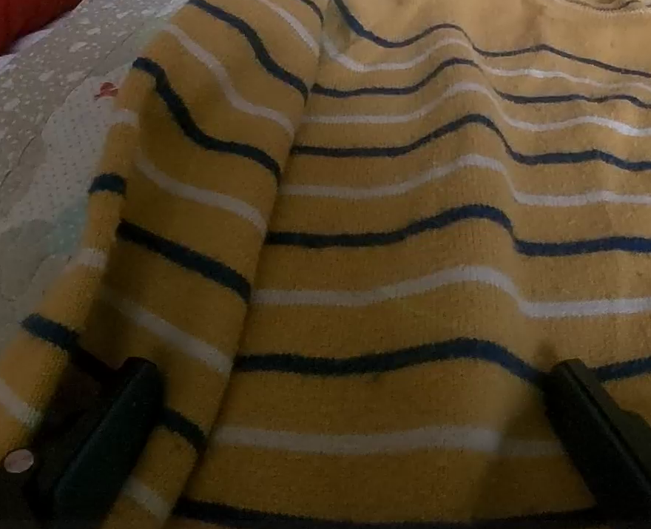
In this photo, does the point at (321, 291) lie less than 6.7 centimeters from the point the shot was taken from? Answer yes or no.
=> No.
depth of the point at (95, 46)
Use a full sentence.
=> The distance between the lens and the point at (95, 46) is 25.7 centimeters.
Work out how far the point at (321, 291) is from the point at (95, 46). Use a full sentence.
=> The point at (321, 291) and the point at (95, 46) are 25.6 centimeters apart.
